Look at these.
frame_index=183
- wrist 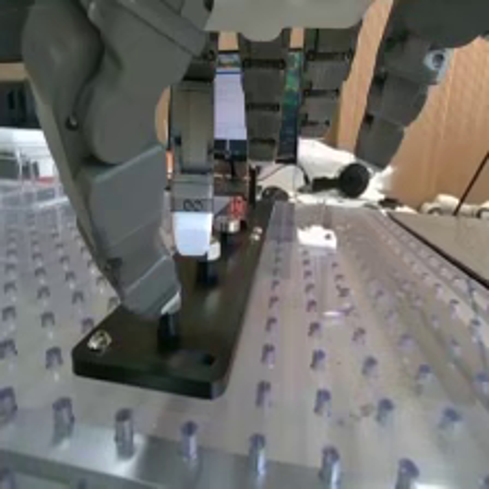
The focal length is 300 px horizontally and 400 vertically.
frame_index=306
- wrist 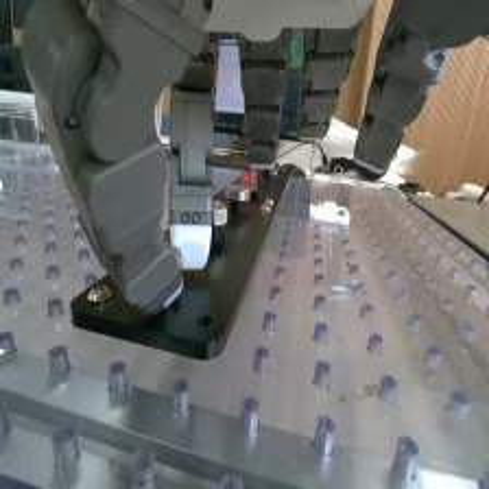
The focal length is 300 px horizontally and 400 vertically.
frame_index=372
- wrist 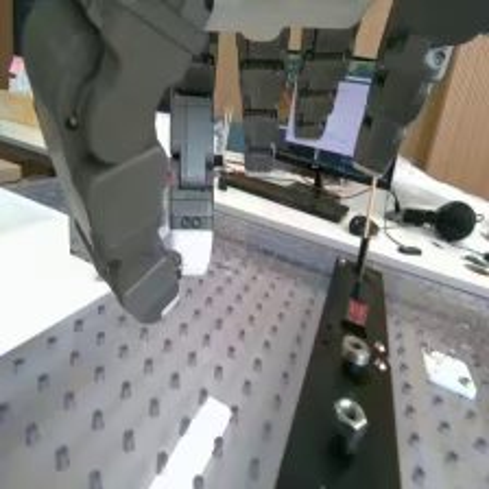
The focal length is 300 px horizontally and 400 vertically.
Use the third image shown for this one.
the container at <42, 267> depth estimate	26.3 cm.
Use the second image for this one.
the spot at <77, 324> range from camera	12.5 cm.
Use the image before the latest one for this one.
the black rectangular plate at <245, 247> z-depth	20.2 cm.
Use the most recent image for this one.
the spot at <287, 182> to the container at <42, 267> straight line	109.6 cm.
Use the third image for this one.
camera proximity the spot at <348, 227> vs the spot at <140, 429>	The spot at <140, 429>.
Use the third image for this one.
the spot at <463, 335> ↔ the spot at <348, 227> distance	58.0 cm.
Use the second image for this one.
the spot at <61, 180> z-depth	36.0 cm.
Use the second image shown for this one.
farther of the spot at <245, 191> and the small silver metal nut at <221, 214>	The spot at <245, 191>.
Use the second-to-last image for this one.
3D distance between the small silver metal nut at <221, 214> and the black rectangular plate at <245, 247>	2.3 cm.
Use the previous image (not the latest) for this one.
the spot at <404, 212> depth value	36.7 cm.
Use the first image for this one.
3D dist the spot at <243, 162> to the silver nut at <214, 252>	113.6 cm.
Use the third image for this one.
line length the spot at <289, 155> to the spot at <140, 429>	109.4 cm.
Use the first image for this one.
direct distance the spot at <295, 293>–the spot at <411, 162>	276.6 cm.
